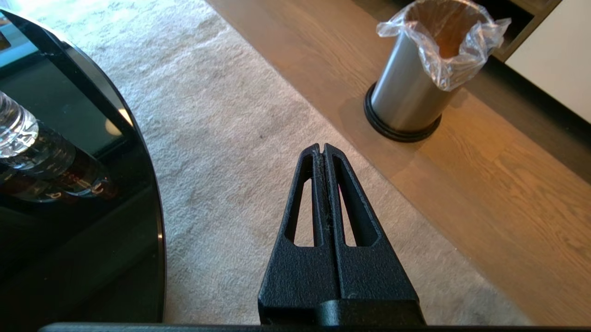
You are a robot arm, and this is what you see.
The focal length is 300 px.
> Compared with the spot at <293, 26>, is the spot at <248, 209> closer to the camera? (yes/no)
yes
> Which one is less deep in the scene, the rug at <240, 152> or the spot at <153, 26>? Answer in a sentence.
The rug at <240, 152> sits closer.
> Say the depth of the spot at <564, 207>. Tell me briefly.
About 31.2 in.
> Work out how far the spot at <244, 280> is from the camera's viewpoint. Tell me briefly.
Roughly 27.7 in from the viewpoint.
